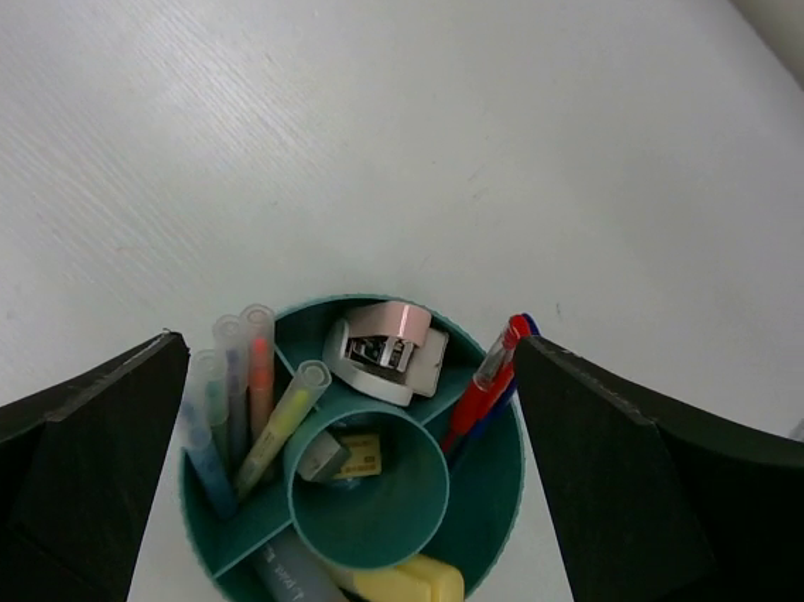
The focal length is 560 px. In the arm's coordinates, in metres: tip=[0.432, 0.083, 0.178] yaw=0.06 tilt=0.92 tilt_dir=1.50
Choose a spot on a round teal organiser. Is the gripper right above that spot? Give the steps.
Round teal organiser: pixel (472, 529)
Where the gripper would land: (298, 322)
Gap right in the picture ≈ 0.071 m
Gap up in the picture ≈ -0.089 m
Picture right, in the arm's axes = (cos(yaw), sin(yaw)) = (cos(0.06), sin(0.06)) = (0.998, 0.060)
Picture up, in the arm's axes = (-sin(yaw), cos(yaw)) = (-0.060, 0.998)
Move = gap right × picture right + gap up × picture up = 0.071 × (0.998, 0.060) + (-0.089) × (-0.060, 0.998) = (0.076, -0.085) m
Target = tip + move = (0.432, 0.083) + (0.076, -0.085) = (0.508, -0.002) m
Distance to move = √(0.076² + (-0.085)²) = 0.114 m
Lined up (within 0.02 m)? 0.114 ≥ 0.02, so no
